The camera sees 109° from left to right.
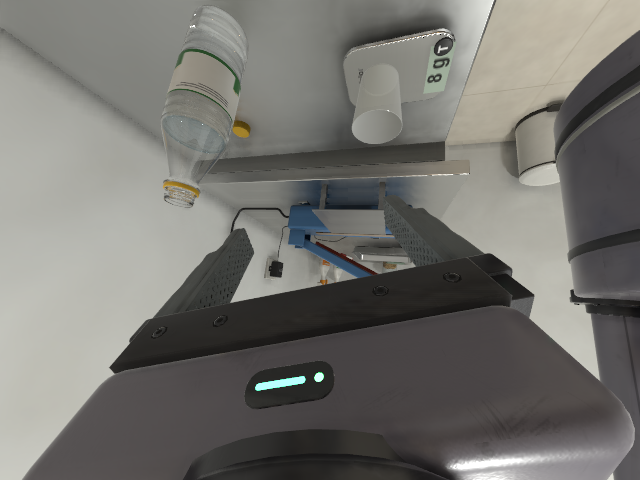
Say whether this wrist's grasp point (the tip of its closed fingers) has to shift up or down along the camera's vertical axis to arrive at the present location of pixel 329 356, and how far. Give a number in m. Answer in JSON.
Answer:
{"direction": "down", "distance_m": 0.037}

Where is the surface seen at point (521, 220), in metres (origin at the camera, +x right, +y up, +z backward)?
(1.268, 0.123, -1.442)

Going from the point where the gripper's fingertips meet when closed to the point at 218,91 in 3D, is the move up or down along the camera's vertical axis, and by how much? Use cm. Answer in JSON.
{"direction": "up", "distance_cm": 13.8}

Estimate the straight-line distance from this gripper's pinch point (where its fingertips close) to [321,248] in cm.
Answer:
42.2

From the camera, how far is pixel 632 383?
0.915ft

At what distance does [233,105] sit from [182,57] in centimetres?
5.9

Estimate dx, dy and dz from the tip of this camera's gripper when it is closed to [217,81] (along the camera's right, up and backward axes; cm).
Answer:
(-9.9, 14.8, -4.4)

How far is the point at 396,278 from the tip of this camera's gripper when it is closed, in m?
0.120

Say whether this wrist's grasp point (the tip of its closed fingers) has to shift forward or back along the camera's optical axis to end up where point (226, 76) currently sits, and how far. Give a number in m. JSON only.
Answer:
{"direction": "forward", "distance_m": 0.052}

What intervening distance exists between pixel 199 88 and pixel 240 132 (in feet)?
0.706

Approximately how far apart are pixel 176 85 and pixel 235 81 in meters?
0.060

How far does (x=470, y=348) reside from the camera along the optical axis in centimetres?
4.6

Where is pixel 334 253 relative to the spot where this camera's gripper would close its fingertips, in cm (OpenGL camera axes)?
(4.2, -4.7, -41.7)

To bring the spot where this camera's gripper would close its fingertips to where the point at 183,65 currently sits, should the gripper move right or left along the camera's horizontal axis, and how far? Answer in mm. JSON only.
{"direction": "left", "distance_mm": 129}

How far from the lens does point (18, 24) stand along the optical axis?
0.938ft

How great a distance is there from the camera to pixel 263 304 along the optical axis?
0.074 meters

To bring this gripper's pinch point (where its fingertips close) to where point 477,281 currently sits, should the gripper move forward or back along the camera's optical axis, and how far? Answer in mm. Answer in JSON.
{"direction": "back", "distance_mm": 123}

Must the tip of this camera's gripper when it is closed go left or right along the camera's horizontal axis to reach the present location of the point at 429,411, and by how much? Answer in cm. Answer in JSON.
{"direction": "right", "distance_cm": 2.2}

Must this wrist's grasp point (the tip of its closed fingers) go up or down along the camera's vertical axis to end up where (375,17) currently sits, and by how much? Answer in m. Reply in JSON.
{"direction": "up", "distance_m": 0.220}

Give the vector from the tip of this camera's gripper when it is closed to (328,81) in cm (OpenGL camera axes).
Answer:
(1.6, 20.7, -13.1)
